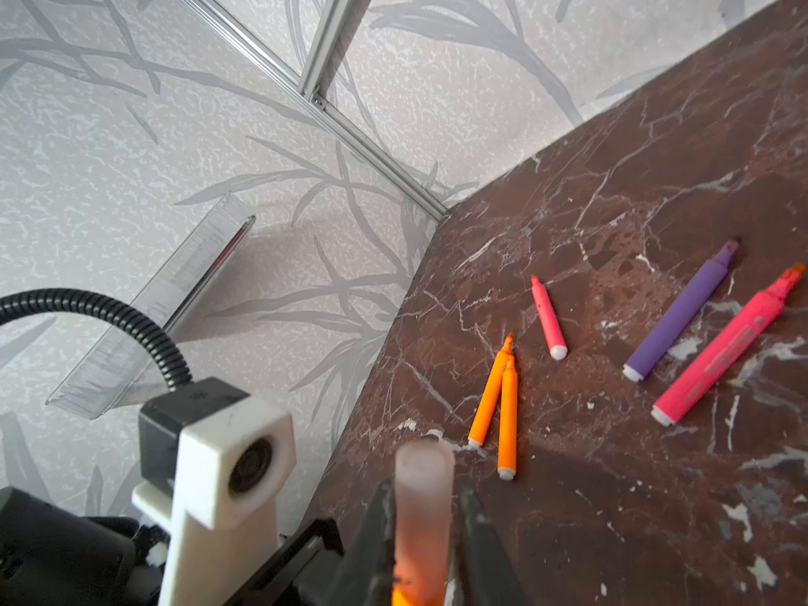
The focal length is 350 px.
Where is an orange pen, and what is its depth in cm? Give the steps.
Position in the image: (491, 393)
Endpoints: (474, 446), (510, 334)
Apparent size = sqrt((510 - 474)^2 + (446 - 334)^2) = 118 px
Real size: about 12.0 cm
Distance = focal length * real size / apparent size = 350 * 12.0 / 118 = 35.6 cm
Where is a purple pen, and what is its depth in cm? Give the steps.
Position in the image: (696, 294)
Endpoints: (629, 378), (737, 241)
Apparent size = sqrt((737 - 629)^2 + (378 - 241)^2) = 174 px
Real size: about 12.0 cm
Distance = focal length * real size / apparent size = 350 * 12.0 / 174 = 24.1 cm
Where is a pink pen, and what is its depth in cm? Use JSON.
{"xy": [765, 304], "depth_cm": 21.6}
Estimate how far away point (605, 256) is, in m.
0.36
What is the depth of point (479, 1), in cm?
50.5
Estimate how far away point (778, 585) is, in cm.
16.4
